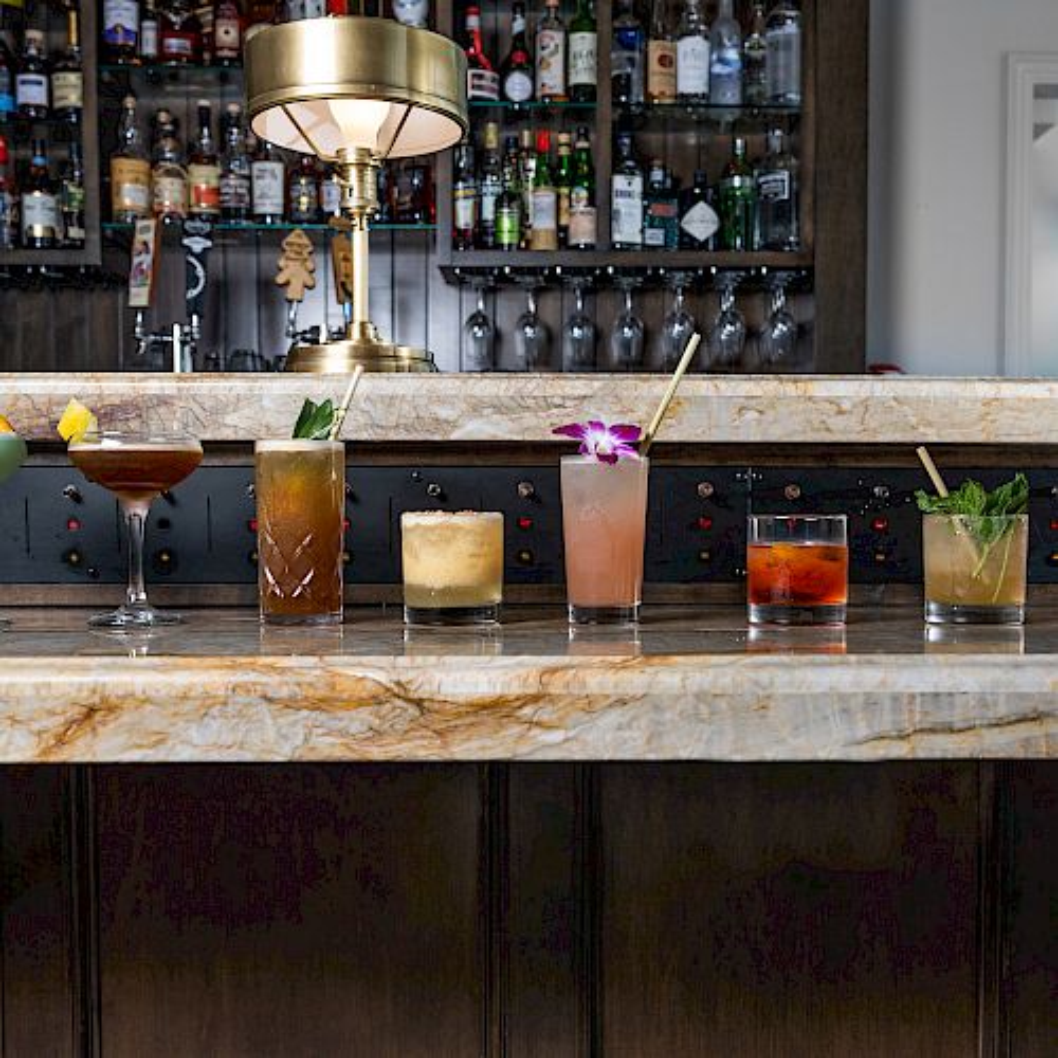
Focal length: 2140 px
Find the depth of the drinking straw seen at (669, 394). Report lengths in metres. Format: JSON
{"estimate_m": 1.81}
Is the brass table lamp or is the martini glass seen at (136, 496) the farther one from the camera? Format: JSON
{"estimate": "brass table lamp"}
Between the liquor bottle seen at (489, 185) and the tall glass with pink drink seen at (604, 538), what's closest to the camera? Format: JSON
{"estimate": "tall glass with pink drink"}
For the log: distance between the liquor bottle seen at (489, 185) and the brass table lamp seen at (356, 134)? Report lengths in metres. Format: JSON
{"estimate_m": 1.82}
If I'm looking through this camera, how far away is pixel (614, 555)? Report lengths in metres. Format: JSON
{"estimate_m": 1.82}
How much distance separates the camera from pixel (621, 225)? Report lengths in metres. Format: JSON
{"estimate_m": 4.20}
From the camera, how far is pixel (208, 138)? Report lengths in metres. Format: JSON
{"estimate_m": 4.36}
